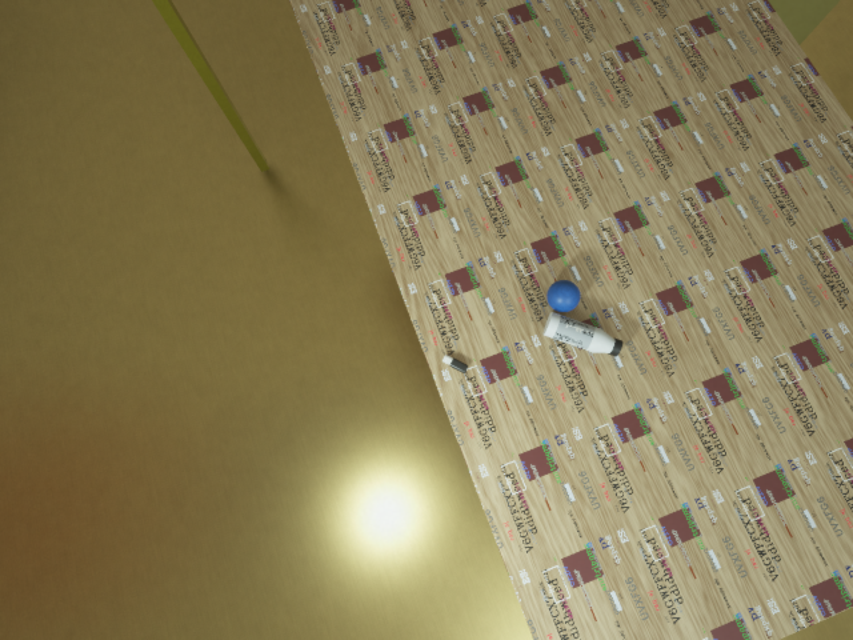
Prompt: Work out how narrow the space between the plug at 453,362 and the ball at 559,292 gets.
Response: ~0.178 metres

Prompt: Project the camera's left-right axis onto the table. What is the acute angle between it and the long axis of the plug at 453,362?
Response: ~28 degrees

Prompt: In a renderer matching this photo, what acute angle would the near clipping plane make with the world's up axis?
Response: ~75 degrees

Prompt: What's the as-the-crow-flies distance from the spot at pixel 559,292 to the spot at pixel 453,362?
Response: ~0.215 metres

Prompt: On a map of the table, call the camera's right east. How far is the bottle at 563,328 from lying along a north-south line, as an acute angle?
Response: ~65 degrees

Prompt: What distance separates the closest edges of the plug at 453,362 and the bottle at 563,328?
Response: ~0.141 metres

